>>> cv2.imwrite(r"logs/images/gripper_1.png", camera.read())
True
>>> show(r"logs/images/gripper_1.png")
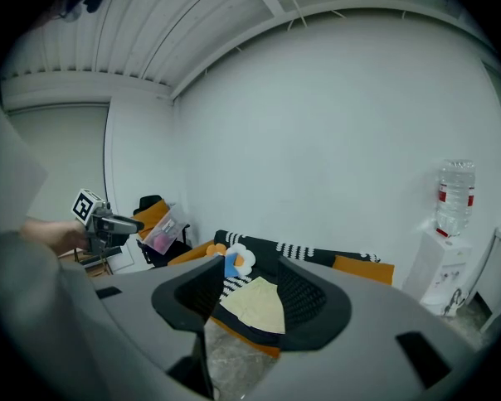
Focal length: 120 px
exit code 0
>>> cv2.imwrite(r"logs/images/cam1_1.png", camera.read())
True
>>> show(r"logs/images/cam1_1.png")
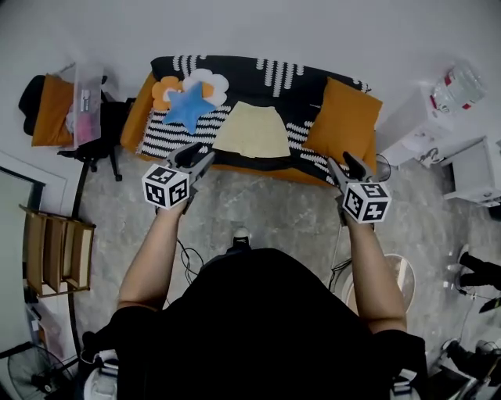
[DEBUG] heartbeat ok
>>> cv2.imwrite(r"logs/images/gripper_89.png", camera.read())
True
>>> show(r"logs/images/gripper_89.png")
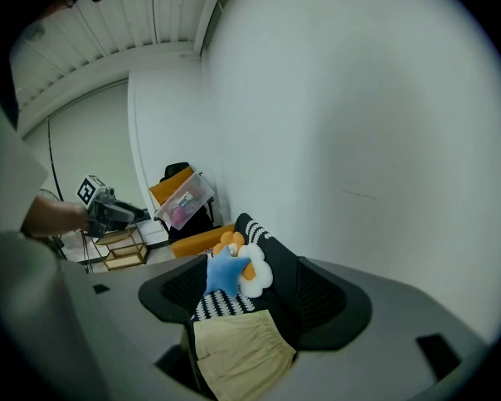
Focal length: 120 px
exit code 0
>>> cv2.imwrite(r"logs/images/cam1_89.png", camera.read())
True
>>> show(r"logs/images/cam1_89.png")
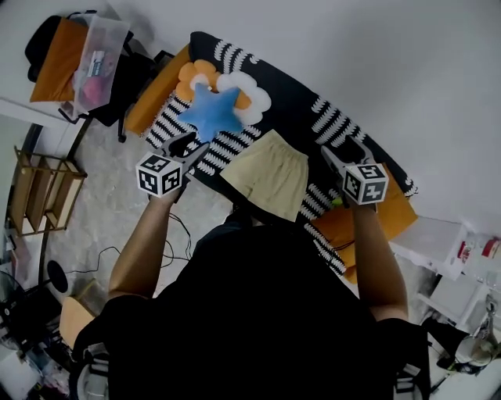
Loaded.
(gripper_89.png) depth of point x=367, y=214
roughly 25.4 centimetres

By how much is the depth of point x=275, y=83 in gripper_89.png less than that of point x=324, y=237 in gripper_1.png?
44.6 centimetres

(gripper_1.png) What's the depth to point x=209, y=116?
roughly 131.7 centimetres

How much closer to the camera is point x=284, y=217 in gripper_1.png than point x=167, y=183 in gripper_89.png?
25.1 centimetres

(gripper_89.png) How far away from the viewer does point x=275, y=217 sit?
roughly 67.0 centimetres

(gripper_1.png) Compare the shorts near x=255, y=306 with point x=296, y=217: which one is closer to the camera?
the shorts near x=255, y=306

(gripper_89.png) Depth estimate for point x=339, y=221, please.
roughly 33.8 centimetres

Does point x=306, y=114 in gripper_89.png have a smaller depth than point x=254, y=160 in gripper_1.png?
yes

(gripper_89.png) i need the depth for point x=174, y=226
roughly 117.9 centimetres

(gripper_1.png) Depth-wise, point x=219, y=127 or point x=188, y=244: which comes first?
point x=219, y=127

